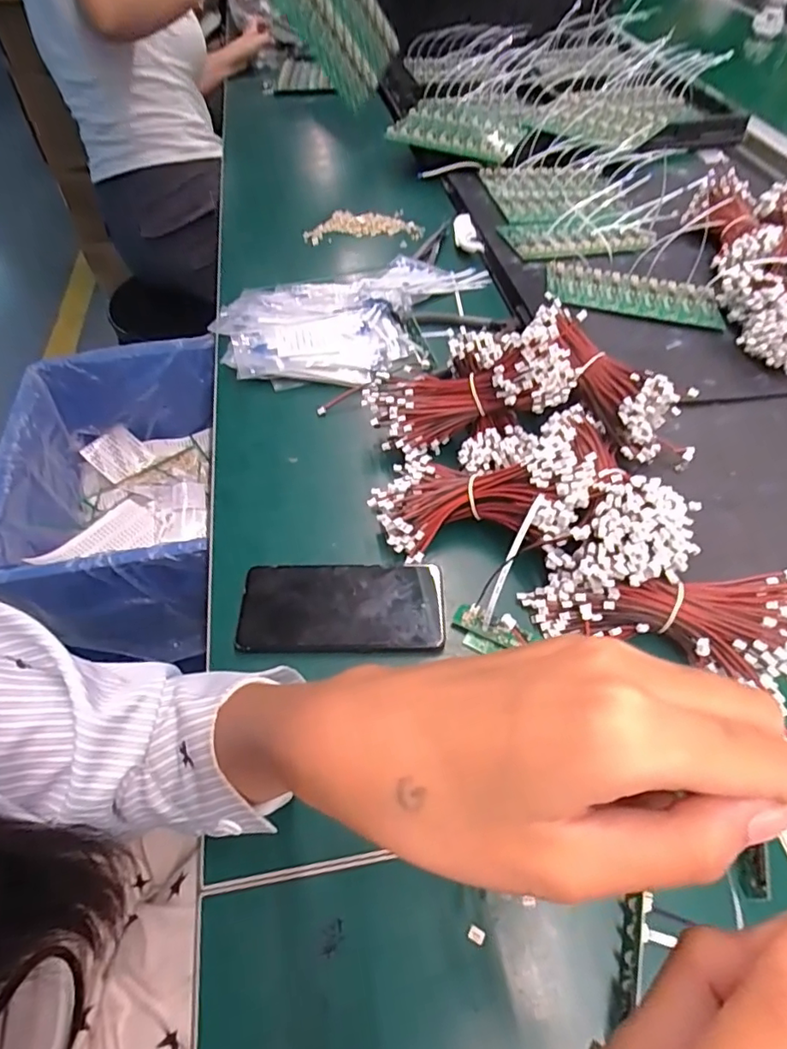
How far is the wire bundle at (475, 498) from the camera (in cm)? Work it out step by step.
Endpoints: (386, 540), (554, 485)
True span ~ 14.5 cm
Span in the image = sqrt((554 - 386)**2 + (540 - 485)**2) = 177 px
Focal length ~ 540 px
Depth = focal length * true span / span in the image = 540 * 14.5 / 177 = 44.2 cm
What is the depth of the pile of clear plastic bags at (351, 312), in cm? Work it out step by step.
Endpoints: (213, 333), (484, 272)
True span ~ 32.3 cm
Span in the image = sqrt((484 - 213)**2 + (333 - 272)**2) = 278 px
Depth = focal length * true span / span in the image = 540 * 32.3 / 278 = 62.7 cm
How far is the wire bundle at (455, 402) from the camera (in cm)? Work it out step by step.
Endpoints: (372, 422), (574, 378)
True span ~ 18.6 cm
Span in the image = sqrt((574 - 372)**2 + (422 - 378)**2) = 207 px
Depth = focal length * true span / span in the image = 540 * 18.6 / 207 = 48.5 cm
